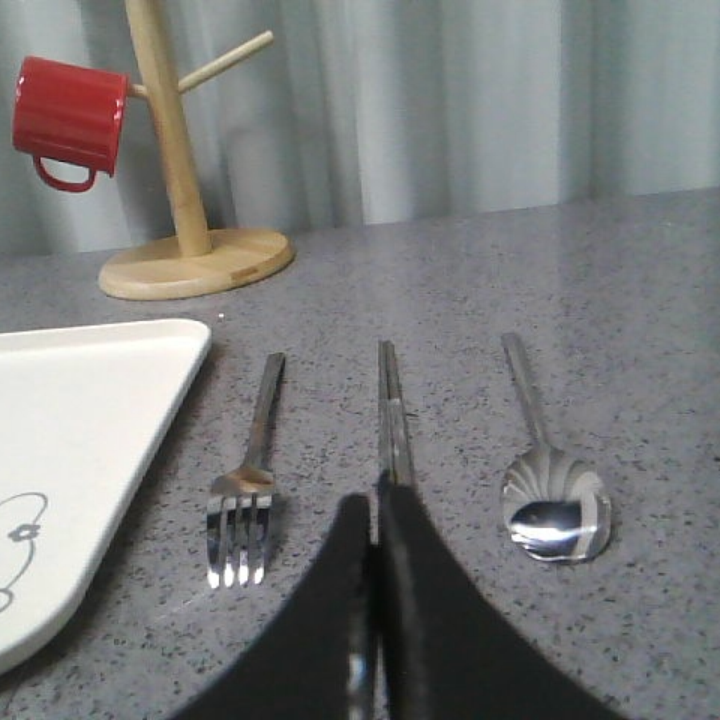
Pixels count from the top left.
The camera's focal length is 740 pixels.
Input: How far is the tray at <26, 452> beyond where the jaws currently end, along the gripper axis?
A) 29.9 centimetres
B) 20.2 centimetres
Output: B
Input: If I wanted my jaws lined up with the chopsticks at <392, 404>, how far would I slide sideways?
Output: 0.8 centimetres right
Input: Would the chopsticks at <392, 404> remain out ahead of the end effector after it moves 50 centimetres forward?
A) Yes
B) No
Output: B
Input: What is the lateral distance, with direction, from the gripper tips to the tray at <26, 452>?
A) 16.0 centimetres right
B) 16.0 centimetres left
Output: B
